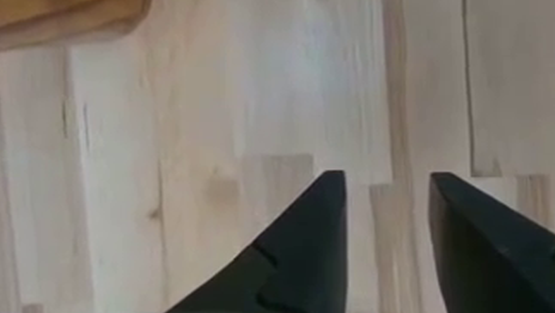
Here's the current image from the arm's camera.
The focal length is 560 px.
### Along the viewing direction, how far away is pixel (110,35) (cm)? Leave out the unit.
30.6

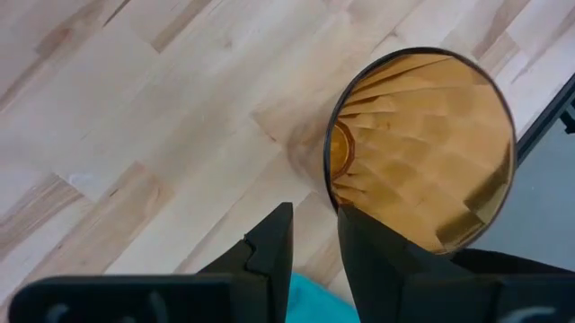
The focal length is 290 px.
### Along the viewing direction, how far away is pixel (376,222) (cm)? Leave out the unit.
8.6

